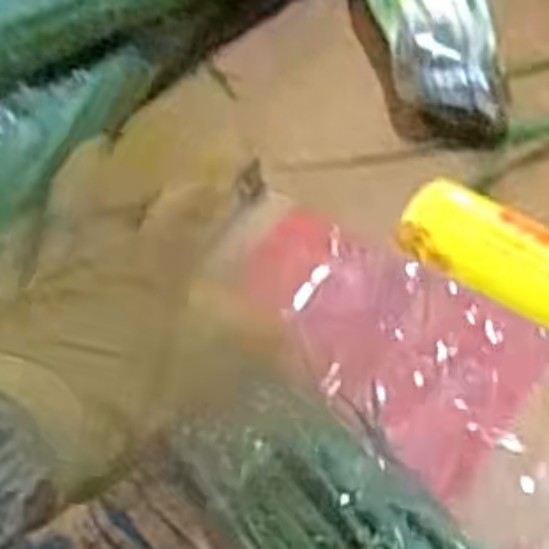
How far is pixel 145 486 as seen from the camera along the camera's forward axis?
57.8cm

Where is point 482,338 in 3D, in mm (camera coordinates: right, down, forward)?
(113, 34, 611)

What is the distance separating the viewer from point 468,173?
901 mm

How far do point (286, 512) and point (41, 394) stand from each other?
13.9 cm

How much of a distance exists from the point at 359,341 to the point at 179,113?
1.361 ft

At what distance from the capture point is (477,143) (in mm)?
906

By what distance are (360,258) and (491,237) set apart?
137 millimetres

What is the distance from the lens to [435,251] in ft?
2.472

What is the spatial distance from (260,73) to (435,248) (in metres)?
0.333

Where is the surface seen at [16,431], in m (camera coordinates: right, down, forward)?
(-0.079, 0.049, 0.360)

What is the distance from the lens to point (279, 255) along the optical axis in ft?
2.123

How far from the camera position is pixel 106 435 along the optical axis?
1.287 ft

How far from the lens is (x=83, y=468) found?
1.251 feet

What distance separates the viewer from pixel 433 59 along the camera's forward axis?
35.52 inches

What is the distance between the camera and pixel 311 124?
37.42 inches

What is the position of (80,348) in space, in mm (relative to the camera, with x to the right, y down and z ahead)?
(-67, 26, 406)
